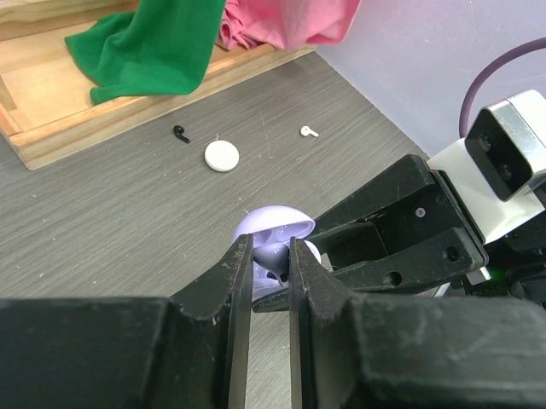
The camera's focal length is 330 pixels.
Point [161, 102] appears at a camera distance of 18.8 in.
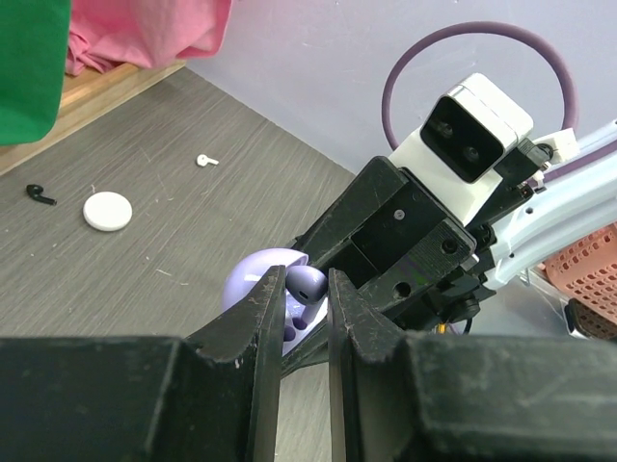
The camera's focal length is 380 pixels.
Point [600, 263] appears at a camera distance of 28.2 in.
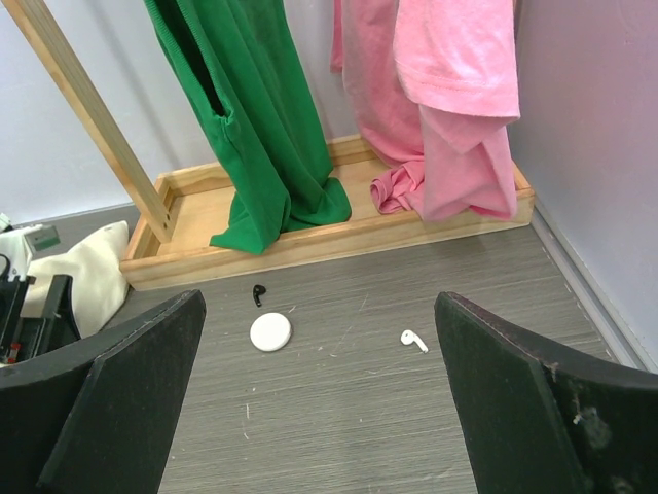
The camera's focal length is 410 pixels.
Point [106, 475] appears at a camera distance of 3.4 in.
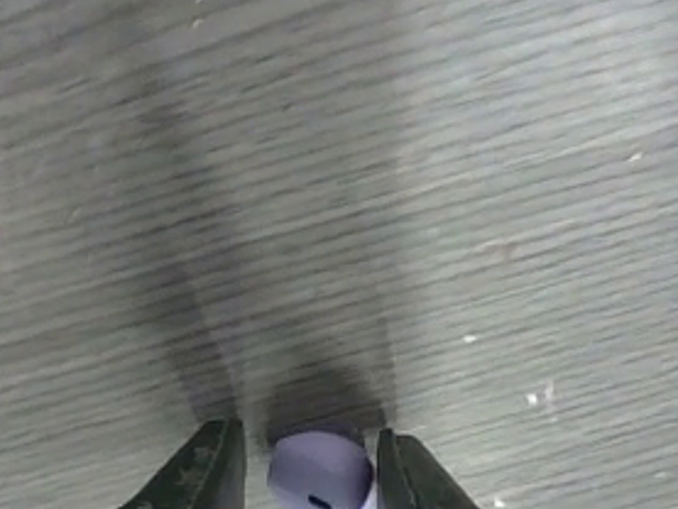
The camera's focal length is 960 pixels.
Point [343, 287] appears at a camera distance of 5.5 in.
